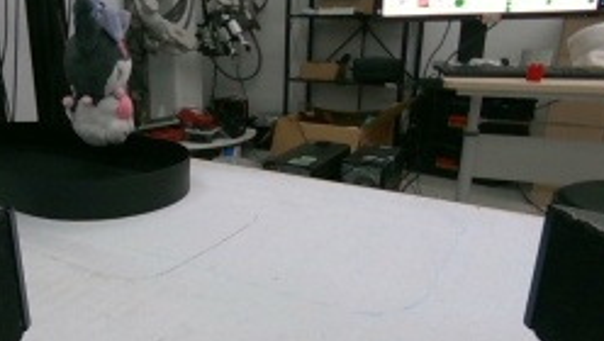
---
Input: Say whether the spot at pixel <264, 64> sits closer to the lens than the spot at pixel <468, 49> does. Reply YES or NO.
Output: NO.
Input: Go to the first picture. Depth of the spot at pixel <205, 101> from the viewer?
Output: 11.6 feet.
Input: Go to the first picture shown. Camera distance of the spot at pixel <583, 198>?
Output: 3.6 feet.
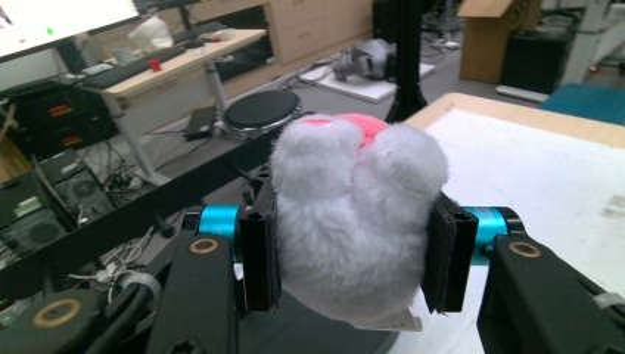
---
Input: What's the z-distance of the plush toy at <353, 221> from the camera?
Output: 0.3 feet.
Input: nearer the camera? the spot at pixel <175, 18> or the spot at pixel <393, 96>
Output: The spot at pixel <175, 18>.
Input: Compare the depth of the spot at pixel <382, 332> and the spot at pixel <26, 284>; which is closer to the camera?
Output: The spot at pixel <26, 284>.
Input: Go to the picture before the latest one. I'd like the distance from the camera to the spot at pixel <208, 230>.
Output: 1.2 feet.
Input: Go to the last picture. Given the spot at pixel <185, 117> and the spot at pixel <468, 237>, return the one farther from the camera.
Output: The spot at pixel <185, 117>.
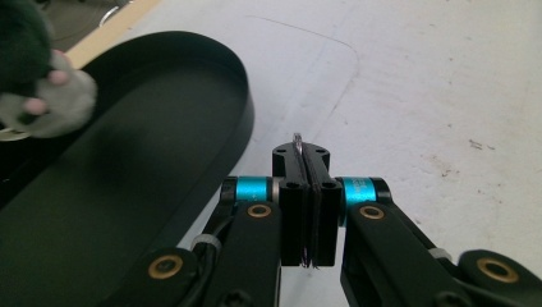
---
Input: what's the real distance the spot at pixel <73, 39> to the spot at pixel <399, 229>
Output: 5.8 feet.
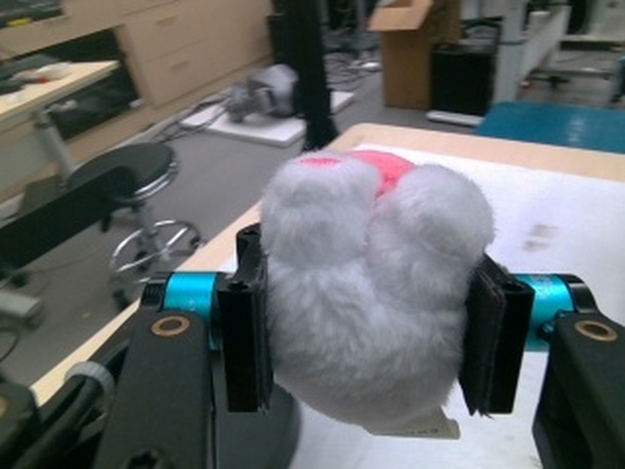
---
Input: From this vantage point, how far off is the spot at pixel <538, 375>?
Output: 1.0 feet.
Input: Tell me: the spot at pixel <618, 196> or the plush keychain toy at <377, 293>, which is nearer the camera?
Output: The plush keychain toy at <377, 293>.
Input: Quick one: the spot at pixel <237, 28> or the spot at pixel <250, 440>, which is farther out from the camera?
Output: The spot at pixel <237, 28>.
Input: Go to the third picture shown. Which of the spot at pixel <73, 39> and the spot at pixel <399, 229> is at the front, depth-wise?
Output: The spot at pixel <399, 229>.
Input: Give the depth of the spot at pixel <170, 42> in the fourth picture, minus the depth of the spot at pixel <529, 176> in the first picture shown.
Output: 2.8 feet.
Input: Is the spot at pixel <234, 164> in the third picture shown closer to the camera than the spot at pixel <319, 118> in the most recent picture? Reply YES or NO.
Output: YES.
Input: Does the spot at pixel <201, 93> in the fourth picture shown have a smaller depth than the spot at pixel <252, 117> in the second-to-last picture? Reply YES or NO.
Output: NO.
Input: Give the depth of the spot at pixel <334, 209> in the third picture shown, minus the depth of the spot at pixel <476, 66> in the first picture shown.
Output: -4.9 feet.
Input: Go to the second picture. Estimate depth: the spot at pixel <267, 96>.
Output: 4.4 feet.
